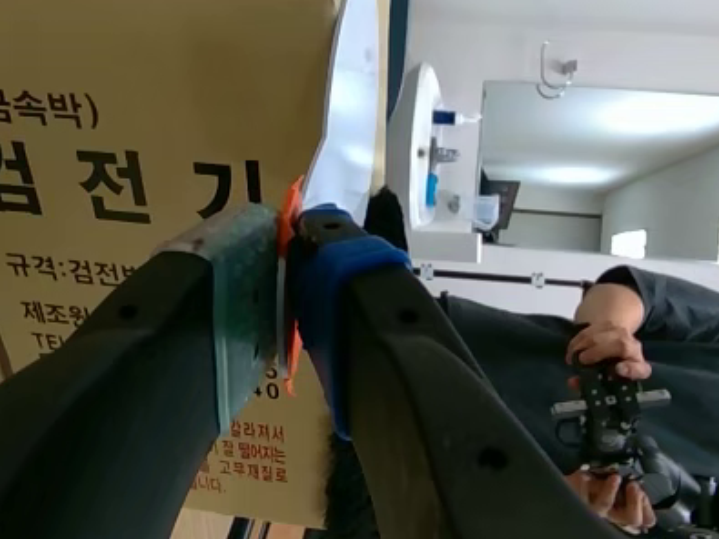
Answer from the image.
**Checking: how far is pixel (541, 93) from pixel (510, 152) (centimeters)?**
Approximately 28.6 cm

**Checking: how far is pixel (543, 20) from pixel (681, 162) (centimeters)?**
Approximately 82.3 cm

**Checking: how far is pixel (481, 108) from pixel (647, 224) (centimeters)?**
Approximately 87.7 cm

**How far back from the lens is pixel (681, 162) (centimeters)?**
Approximately 278.1 cm

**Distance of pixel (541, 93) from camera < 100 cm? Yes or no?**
No

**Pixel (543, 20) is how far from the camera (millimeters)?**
Approximately 2499 mm

